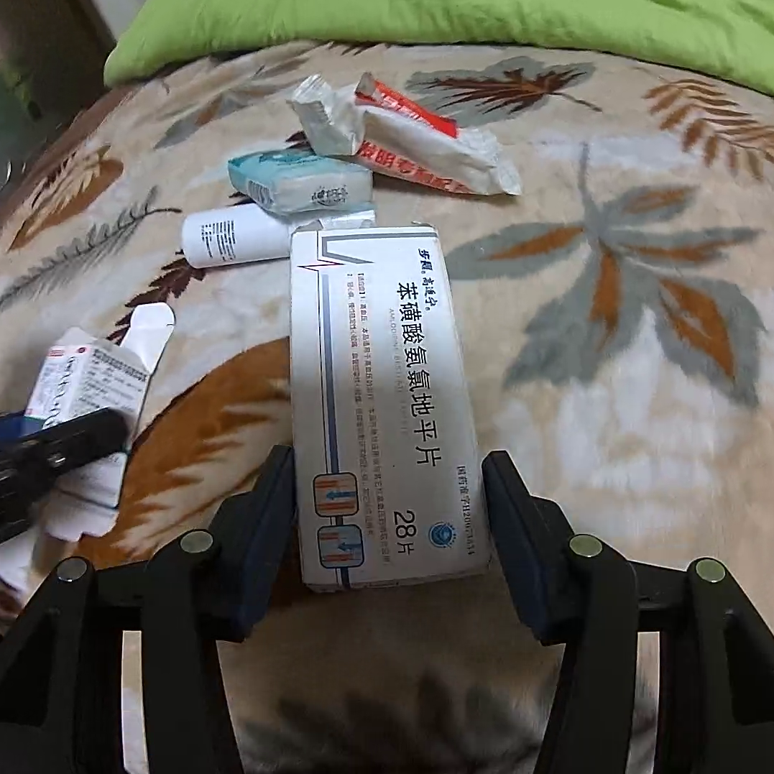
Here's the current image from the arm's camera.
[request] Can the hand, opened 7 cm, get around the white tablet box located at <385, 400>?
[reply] Yes
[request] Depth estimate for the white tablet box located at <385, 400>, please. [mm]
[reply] Around 119 mm.
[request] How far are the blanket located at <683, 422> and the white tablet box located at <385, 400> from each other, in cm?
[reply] It's about 10.7 cm.
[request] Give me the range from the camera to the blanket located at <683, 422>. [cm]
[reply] 13.0 cm, roughly.
